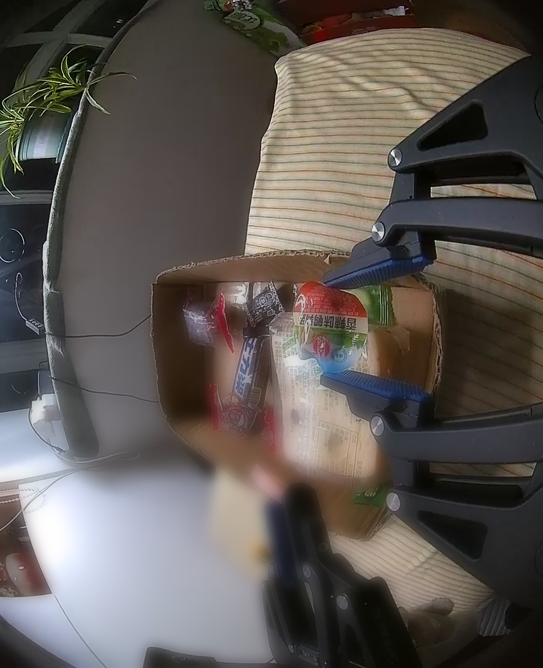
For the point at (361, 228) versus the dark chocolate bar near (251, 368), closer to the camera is the point at (361, 228).
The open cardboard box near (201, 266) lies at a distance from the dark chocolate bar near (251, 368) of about 9.3 centimeters.
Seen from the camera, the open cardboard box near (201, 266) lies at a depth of 19.4 centimeters.
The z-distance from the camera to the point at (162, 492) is 51.8 centimeters.
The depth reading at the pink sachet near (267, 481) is 12.4 centimeters.
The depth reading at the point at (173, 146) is 39.2 centimeters.
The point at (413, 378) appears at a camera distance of 14.8 centimeters.
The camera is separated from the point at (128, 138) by 32.3 centimeters.
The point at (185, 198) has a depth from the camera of 46.6 centimeters.
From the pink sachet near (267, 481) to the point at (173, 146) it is 55.8 centimeters.
